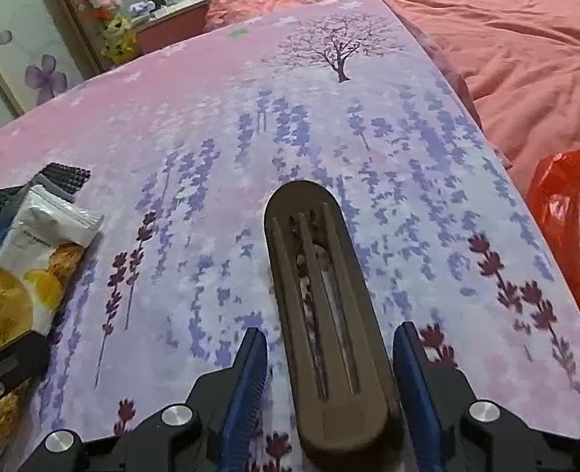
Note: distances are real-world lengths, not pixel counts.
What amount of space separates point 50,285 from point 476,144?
0.712 ft

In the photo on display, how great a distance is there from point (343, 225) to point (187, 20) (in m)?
1.953

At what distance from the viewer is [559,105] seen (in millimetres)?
536

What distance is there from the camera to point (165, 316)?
0.520 ft

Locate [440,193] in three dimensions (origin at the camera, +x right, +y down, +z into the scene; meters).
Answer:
(0.062, -0.018, 0.160)

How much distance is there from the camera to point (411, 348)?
98 millimetres

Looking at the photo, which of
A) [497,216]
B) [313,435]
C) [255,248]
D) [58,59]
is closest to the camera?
[313,435]

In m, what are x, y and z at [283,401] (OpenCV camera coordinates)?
(-0.003, 0.053, 0.123)

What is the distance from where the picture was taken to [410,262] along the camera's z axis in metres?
0.143

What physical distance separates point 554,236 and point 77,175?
29.1 centimetres

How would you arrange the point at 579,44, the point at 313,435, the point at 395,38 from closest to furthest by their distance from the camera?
the point at 313,435 < the point at 395,38 < the point at 579,44

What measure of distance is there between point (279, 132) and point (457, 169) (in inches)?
3.91

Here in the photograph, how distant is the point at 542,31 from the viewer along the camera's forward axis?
736 millimetres

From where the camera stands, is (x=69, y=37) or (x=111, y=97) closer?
(x=111, y=97)

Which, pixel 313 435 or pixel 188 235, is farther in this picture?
pixel 188 235

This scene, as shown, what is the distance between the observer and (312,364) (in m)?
0.103

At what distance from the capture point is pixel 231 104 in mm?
258

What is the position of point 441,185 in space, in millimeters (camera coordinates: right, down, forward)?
(64, -22, 163)

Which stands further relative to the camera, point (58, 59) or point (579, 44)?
point (58, 59)

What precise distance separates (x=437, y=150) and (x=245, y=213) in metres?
0.094

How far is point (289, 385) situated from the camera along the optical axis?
0.414 ft

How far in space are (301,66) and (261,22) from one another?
135 mm

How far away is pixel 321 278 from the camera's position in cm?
12.9
